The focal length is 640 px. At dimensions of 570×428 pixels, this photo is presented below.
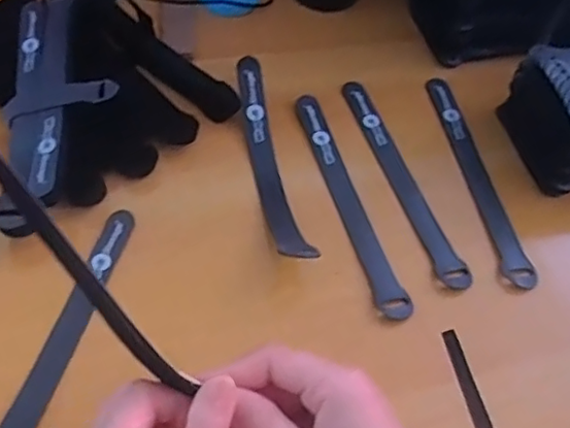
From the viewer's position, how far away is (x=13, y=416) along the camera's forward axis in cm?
37.5

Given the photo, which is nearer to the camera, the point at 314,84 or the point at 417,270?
the point at 417,270

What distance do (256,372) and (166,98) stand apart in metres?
0.29

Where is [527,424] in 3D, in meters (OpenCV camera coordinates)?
(0.152, 0.133, 0.415)

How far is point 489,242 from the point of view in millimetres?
484

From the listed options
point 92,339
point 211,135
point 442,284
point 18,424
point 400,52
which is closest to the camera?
point 18,424

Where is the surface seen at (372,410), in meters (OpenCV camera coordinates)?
(0.037, 0.085, 0.278)

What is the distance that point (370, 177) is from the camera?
50.8 cm

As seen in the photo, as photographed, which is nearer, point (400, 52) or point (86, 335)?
point (86, 335)

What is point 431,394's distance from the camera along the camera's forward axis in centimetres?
41.1

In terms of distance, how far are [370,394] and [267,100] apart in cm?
31.2

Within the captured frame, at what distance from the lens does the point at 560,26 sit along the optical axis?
613mm

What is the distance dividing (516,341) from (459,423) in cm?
7.4

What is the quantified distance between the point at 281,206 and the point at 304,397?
0.703ft

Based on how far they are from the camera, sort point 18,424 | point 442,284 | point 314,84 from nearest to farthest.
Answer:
point 18,424
point 442,284
point 314,84

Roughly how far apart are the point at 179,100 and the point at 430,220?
0.22 meters

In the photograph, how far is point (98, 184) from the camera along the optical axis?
46.0 centimetres

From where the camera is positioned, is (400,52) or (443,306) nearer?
(443,306)

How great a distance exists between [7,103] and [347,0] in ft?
1.10

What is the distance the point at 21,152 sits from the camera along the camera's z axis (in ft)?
1.51

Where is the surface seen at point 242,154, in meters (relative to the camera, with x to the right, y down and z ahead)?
(-0.033, -0.047, 0.506)

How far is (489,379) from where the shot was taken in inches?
16.61

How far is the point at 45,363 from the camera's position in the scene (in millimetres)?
399
